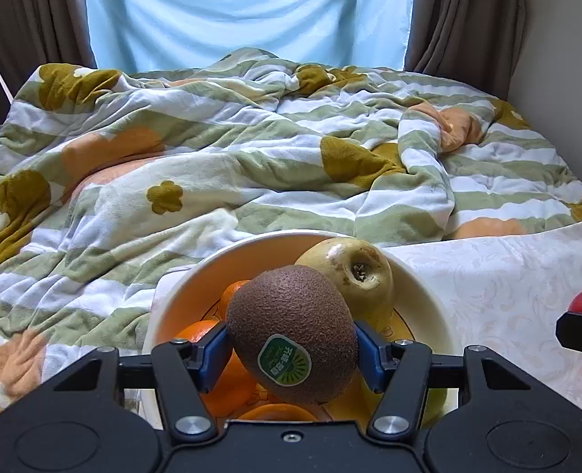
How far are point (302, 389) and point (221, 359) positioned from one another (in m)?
0.032

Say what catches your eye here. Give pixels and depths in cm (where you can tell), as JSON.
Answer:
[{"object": "rumpled green-and-white striped quilt", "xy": [201, 152]}, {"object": "yellow pear", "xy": [352, 277], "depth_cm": 18.8}, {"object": "brown kiwi", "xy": [292, 333], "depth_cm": 11.4}, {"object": "white bowl", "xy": [427, 293], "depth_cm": 21.3}]

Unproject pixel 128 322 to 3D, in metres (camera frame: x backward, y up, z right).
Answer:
(-0.412, -0.116, -0.223)

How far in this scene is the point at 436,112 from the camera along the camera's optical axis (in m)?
0.780

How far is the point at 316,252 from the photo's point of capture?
0.654ft

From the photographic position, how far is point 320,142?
2.062 ft

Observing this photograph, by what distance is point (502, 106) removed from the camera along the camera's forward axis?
3.047 ft

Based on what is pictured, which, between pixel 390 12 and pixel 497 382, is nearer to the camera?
pixel 497 382

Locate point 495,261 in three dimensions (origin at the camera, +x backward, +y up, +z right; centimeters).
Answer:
(-27.6, -2.2, 19.4)

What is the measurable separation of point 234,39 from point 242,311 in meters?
1.334

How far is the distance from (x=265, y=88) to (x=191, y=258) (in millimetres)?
571

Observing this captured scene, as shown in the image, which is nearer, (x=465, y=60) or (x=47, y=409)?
(x=47, y=409)

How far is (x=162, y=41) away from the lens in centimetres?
111.8

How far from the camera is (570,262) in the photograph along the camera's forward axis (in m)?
0.274

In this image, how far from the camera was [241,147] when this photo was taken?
2.204 feet

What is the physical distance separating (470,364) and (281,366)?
6.5 cm

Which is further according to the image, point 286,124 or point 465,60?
point 465,60

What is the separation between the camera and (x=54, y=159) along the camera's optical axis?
0.580 m
